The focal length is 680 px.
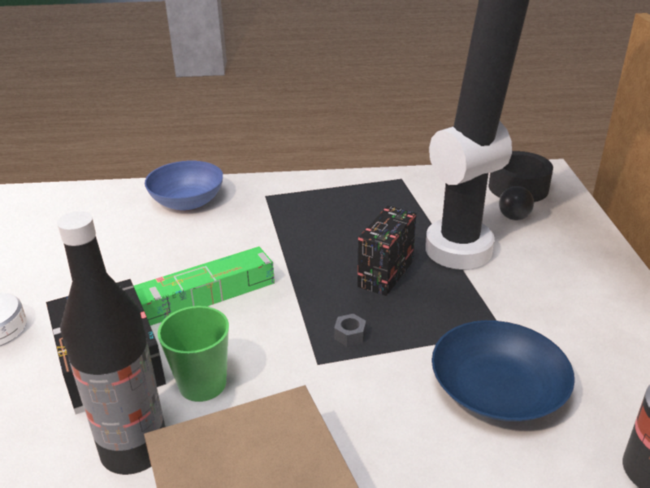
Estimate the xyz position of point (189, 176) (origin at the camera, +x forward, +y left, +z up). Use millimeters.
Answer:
(1251, 248, 124)

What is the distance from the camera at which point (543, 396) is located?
2.662ft

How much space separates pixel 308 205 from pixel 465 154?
0.356 metres

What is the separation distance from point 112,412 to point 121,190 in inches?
25.53

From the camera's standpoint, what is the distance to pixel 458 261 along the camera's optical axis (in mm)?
1023

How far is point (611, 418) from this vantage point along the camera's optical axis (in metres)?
0.792

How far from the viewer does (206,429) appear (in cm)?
69.4

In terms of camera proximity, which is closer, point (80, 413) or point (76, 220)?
point (76, 220)

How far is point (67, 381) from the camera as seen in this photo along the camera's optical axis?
2.555ft

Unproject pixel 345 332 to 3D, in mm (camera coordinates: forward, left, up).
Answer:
(892, -27, -115)

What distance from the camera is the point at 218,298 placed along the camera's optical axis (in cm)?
97.3

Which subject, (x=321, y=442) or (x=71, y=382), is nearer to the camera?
(x=321, y=442)

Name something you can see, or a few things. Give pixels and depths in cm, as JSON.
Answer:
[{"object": "cup", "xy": [199, 366], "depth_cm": 77.9}, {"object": "ball", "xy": [516, 202], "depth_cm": 111.2}, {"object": "box", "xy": [205, 284], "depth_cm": 95.0}]

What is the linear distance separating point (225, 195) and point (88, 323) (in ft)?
2.050

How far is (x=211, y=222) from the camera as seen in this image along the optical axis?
3.798 ft

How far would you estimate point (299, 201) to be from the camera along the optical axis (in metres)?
1.211

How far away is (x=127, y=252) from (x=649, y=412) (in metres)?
0.773

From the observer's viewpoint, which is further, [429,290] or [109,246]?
[109,246]
